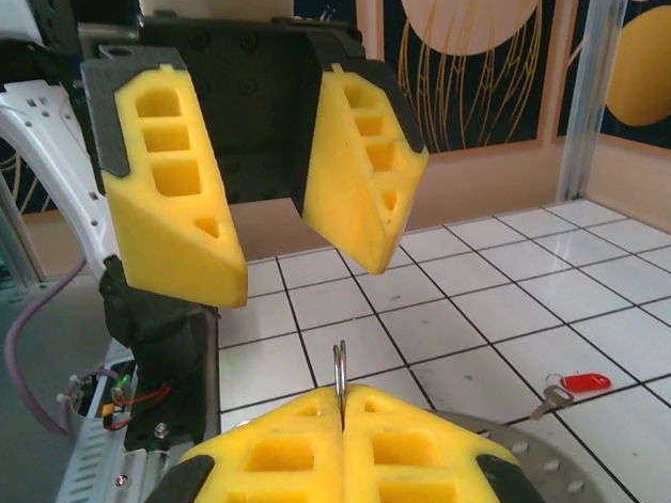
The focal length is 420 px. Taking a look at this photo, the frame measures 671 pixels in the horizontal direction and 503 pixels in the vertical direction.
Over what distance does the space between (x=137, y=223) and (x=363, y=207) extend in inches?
2.31

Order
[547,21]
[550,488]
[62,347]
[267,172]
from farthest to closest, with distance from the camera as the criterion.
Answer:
[547,21] > [62,347] > [550,488] > [267,172]

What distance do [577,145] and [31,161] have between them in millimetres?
881

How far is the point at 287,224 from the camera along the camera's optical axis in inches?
29.53

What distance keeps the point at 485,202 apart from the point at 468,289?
328 millimetres

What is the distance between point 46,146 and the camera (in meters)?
0.380

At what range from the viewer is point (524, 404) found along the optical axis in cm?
39.3

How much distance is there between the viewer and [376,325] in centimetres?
51.7

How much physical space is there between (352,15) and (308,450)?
0.698 m

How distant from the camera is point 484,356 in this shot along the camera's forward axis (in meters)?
0.455

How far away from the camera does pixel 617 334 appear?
18.41 inches

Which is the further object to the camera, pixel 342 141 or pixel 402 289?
pixel 402 289

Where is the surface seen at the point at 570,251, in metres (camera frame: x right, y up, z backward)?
(0.356, 0.000, -0.639)

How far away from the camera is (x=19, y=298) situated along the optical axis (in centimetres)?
63.6

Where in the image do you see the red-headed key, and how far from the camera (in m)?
(582, 381), 0.408 m

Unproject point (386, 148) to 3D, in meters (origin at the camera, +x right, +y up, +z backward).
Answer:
(0.015, 0.031, -0.127)

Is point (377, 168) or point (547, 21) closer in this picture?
point (377, 168)

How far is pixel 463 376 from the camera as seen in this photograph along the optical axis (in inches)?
16.96
